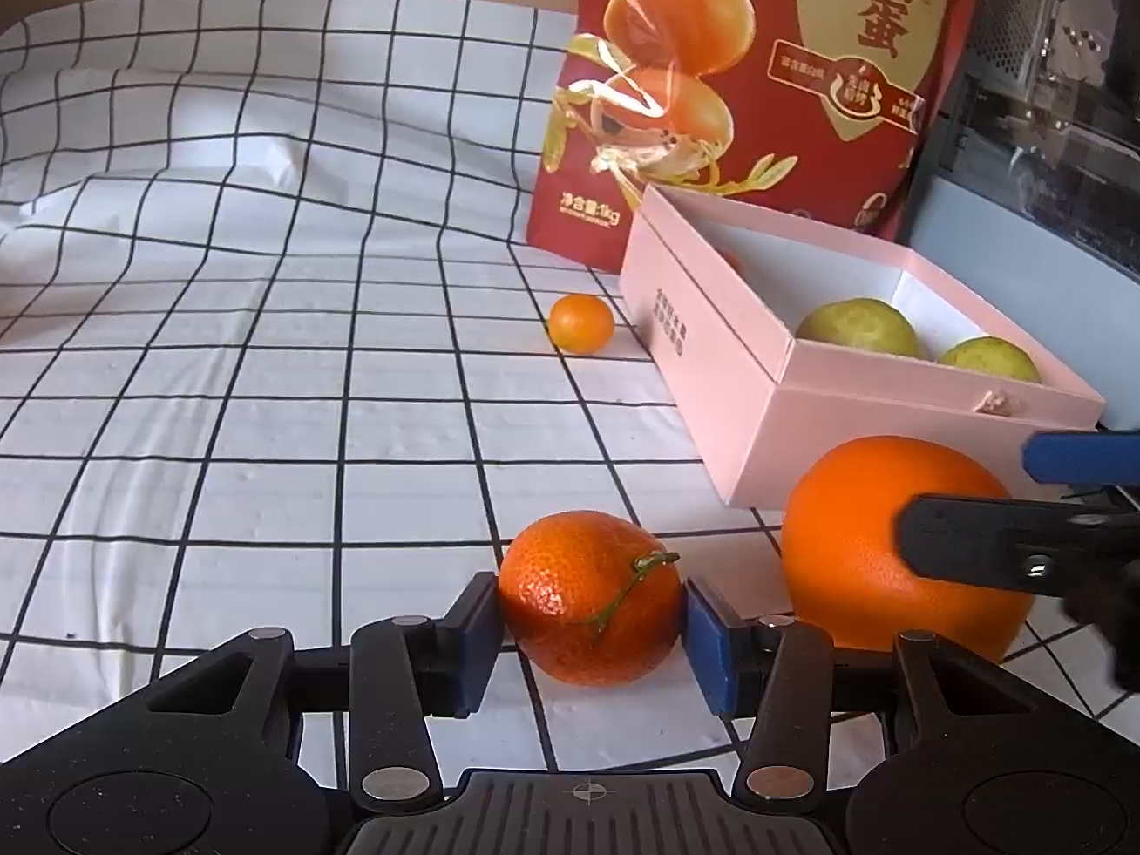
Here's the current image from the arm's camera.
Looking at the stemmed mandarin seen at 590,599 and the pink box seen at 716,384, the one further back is the pink box.
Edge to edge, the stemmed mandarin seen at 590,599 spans 39 mm.
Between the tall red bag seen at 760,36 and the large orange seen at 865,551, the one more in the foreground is the large orange.
